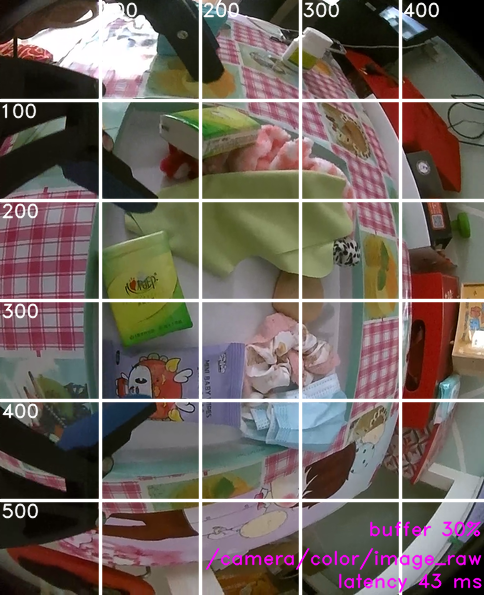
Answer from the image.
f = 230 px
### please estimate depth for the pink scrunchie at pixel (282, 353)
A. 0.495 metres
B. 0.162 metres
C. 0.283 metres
B. 0.162 metres

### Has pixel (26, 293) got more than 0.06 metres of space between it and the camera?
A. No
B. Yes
B. Yes

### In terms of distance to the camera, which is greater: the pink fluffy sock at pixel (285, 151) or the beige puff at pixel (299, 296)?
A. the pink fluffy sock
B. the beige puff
B. the beige puff

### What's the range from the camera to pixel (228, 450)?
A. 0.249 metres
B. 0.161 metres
B. 0.161 metres

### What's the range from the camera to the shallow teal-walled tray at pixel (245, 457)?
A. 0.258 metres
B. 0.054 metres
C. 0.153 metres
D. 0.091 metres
C. 0.153 metres

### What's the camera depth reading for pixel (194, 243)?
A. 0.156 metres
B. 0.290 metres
A. 0.156 metres

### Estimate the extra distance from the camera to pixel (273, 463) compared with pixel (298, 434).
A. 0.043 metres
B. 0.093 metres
A. 0.043 metres

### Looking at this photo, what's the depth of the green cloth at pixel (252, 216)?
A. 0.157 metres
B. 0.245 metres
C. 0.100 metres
A. 0.157 metres

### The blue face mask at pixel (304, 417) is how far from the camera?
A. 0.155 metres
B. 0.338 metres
A. 0.155 metres

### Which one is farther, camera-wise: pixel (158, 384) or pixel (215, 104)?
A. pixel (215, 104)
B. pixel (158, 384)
A. pixel (215, 104)

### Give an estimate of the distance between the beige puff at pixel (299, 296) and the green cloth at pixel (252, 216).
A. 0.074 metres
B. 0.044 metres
A. 0.074 metres

